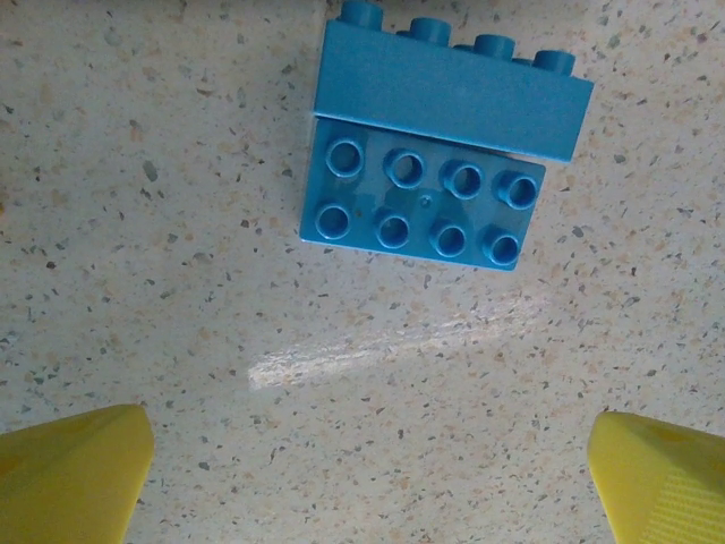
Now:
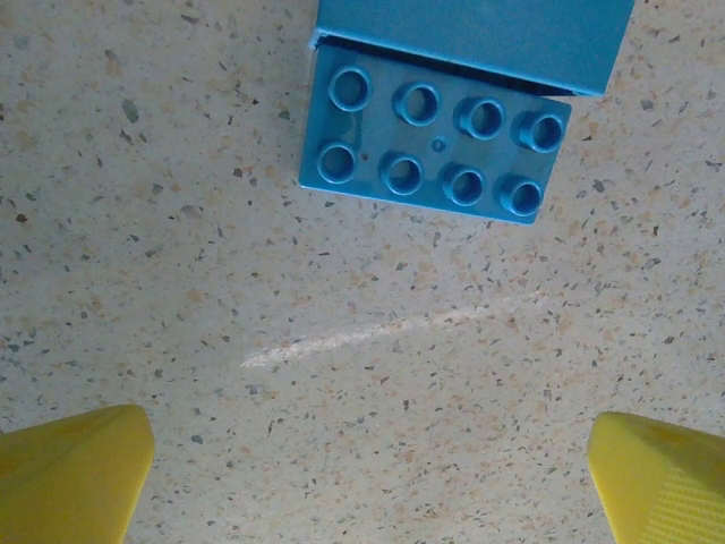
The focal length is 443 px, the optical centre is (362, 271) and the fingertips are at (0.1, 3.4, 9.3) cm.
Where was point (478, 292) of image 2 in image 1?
[467, 329]
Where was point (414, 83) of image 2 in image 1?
[401, 151]
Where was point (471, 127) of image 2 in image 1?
[454, 188]
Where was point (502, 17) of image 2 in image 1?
[475, 100]
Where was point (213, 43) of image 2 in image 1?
[224, 112]
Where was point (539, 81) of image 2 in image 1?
[511, 150]
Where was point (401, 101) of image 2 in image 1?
[390, 167]
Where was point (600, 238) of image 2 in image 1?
[581, 279]
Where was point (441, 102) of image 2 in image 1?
[426, 166]
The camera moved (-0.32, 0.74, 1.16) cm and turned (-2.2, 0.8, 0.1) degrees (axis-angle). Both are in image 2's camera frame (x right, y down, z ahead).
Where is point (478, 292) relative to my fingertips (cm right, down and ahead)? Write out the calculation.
Match in image 1: (467, 329)
Lens distortion: small
Without the rotation = (467, 329) rotated by (2.2, -0.8, -0.1) degrees = (460, 311)
Disparity in y = 311 − 292 = 19 px
Pixels from centre = 311 − 271 = 40 px
Depth = (focal length × move down − pixels from centre × move ahead) ÷ disparity = (443 × 0.74 − 40 × 1.16) ÷ 19 = (327.82 − 46.4) ÷ 19 = 281.42 ÷ 19 = 14.8 cm
Right of the camera = (x − centre x) × depth ÷ focal length = (478 − 362) × 14.8 ÷ 443 = 3.9 cm
Down from the camera = (y − centre y) × depth ÷ focal length = (292 − 271) × 14.8 ÷ 443 = 0.7 cm
Offset = (right, down, depth) − fingertips = (3.9, 0.7, 14.8) − (0.1, 3.4, 9.3) = (3.8, -2.7, 5.5) cm
If I closed now, would that point be between the fingertips? no
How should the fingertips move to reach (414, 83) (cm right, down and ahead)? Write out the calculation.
Match in image 1: (401, 151)
Lens distortion: small
Without the rotation = (401, 151) rotated by (2.2, -0.8, -0.1) degrees = (395, 133)
Disparity in y = 133 − 83 = 50 px
Pixels from centre = 133 − 271 = -138 px
Depth = (focal length × move down − pixels from centre × move ahead) ÷ disparity = (443 × 0.74 − (-138) × 1.16) ÷ 50 = (327.82 − (-160.08)) ÷ 50 = 487.9 ÷ 50 = 9.8 cm
Right of the camera = (x − centre x) × depth ÷ focal length = (414 − 362) × 9.8 ÷ 443 = 1.2 cm
Down from the camera = (y − centre y) × depth ÷ focal length = (83 − 271) × 9.8 ÷ 443 = -4.2 cm
Offset = (right, down, depth) − fingertips = (1.2, -4.2, 9.8) − (0.1, 3.4, 9.3) = (1.1, -7.6, 0.5) cm
If I closed now, would that point be between the fingertips? no
